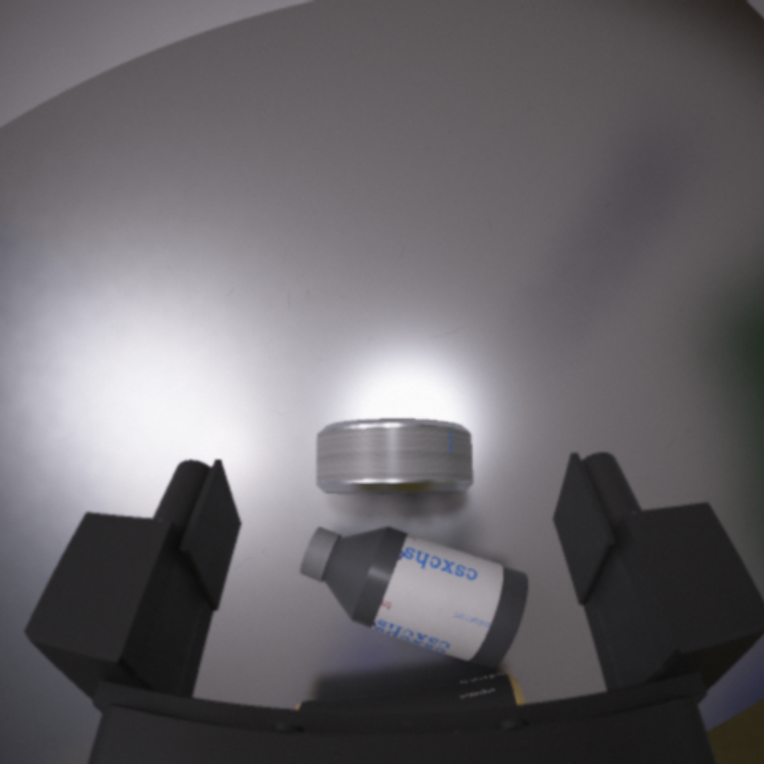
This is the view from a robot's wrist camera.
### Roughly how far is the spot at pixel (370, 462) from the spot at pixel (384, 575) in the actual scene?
0.062 metres

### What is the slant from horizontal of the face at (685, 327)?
0°

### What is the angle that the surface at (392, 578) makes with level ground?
12°

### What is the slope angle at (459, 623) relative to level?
9°

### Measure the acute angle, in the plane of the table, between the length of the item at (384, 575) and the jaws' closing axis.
21°

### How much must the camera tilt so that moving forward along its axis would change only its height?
15°

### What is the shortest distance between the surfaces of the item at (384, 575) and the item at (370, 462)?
0.019 metres

